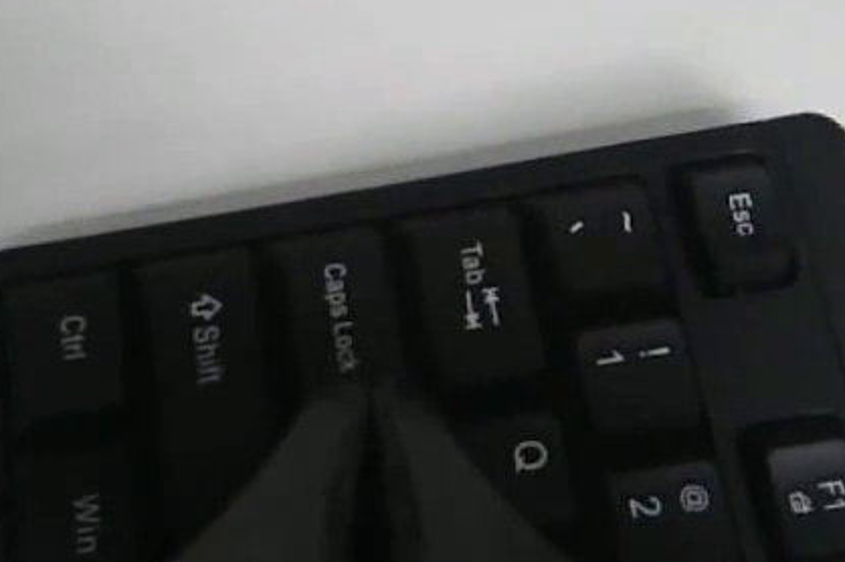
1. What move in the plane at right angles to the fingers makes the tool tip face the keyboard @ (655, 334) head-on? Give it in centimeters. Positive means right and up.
3.9, 1.3
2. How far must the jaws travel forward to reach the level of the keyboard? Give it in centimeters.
2.0
